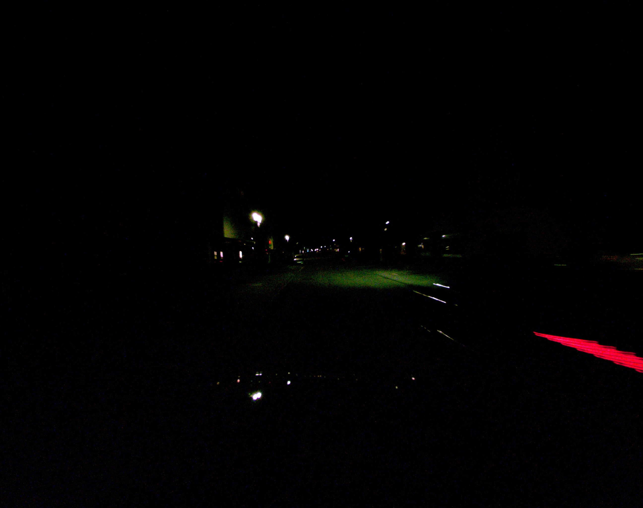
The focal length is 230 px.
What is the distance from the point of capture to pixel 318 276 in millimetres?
16036

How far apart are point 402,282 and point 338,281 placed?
3.66 meters

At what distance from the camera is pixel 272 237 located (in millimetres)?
36465

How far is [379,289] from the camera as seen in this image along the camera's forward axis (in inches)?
395

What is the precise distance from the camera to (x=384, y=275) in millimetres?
15250

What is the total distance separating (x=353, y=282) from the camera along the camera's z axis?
494 inches

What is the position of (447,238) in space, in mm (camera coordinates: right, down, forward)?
(11883, -1703, 21589)

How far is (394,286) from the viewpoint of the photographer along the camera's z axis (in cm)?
1067

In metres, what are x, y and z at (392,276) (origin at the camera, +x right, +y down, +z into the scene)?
(4.37, 1.27, 14.23)

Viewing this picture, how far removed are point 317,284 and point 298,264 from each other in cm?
2100

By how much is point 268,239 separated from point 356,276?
21.0 meters

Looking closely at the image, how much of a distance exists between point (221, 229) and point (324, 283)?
998cm

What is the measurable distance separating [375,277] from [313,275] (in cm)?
436

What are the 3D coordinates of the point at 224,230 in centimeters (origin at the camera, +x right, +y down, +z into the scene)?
(-758, -201, 1747)

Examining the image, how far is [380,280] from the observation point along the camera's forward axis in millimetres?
12960

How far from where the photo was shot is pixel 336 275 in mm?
16711

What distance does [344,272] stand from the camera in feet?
60.1
